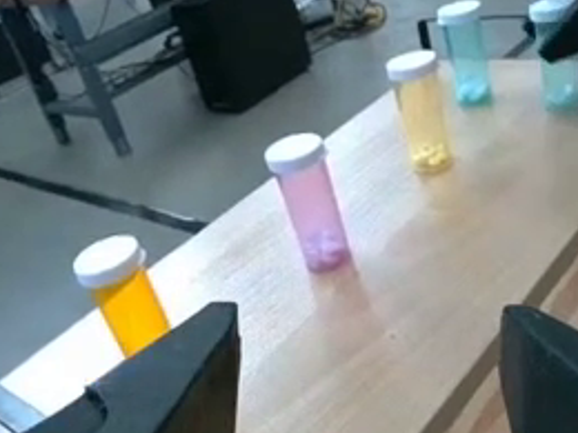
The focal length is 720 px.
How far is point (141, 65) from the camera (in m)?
3.901
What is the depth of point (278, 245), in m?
0.373
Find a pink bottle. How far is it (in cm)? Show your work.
Position in the image: (296, 154)
Opposite edges: (289, 136), (333, 266)
Size in the image = sqrt((333 - 289)^2 + (266 - 136)^2) = 137 px
Real size: about 6.4 cm
Distance = focal length * real size / size in the image = 720 * 6.4 / 137 = 33.6 cm
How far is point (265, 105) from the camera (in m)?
3.587
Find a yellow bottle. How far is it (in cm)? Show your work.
Position in the image: (107, 267)
Opposite edges: (100, 307), (147, 278)
Size in the image = sqrt((147 - 100)^2 + (307 - 278)^2) = 55 px
Real size: about 2.1 cm
Distance = focal length * real size / size in the image = 720 * 2.1 / 55 = 27.5 cm
